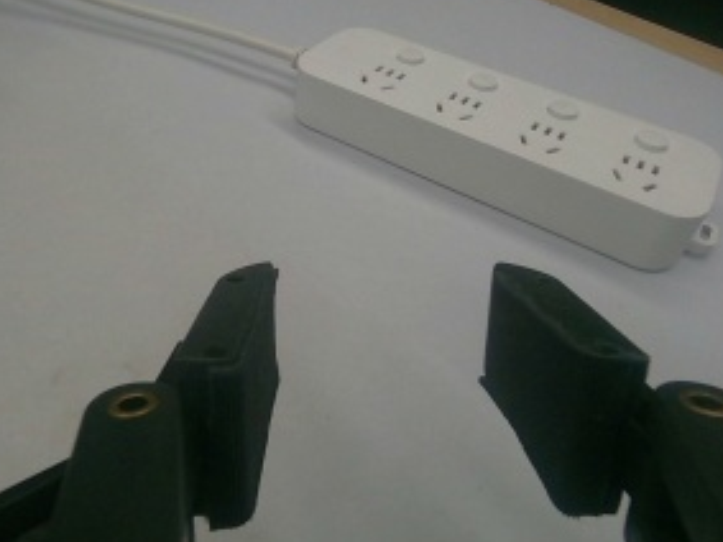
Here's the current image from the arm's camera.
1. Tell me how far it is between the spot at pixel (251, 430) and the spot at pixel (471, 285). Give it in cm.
My estimate is 16.3 centimetres.
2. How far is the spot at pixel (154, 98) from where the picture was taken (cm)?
Somewhere near 29.8 centimetres.
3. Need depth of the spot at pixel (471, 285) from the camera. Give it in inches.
Estimated at 9.0 inches.
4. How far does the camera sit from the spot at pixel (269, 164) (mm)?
269 millimetres.
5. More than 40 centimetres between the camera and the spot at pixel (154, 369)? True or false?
False.
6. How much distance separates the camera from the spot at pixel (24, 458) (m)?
About 0.158 metres.
